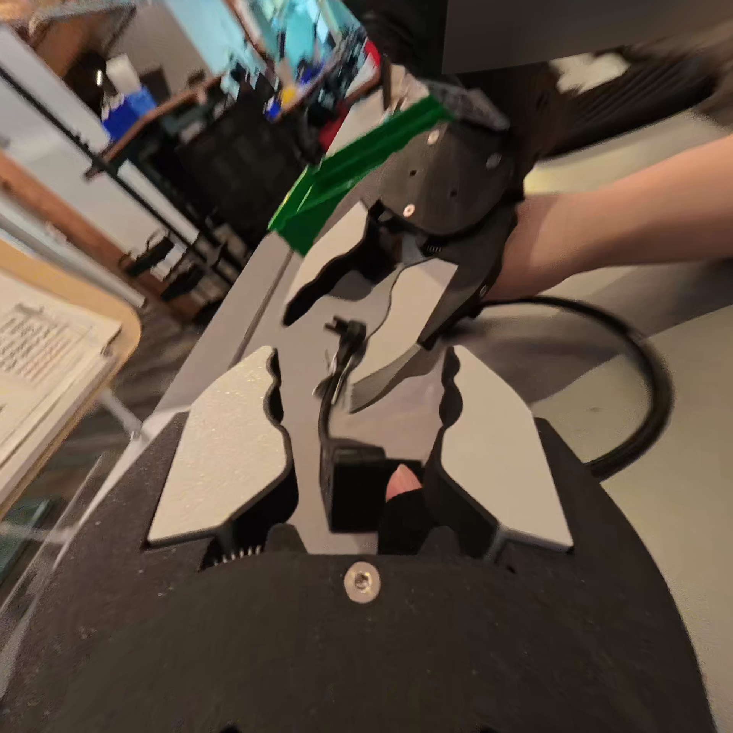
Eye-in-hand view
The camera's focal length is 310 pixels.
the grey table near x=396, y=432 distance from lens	0.261 metres.
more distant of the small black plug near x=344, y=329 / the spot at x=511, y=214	The small black plug near x=344, y=329.
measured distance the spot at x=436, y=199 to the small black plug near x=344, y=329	0.197 metres.
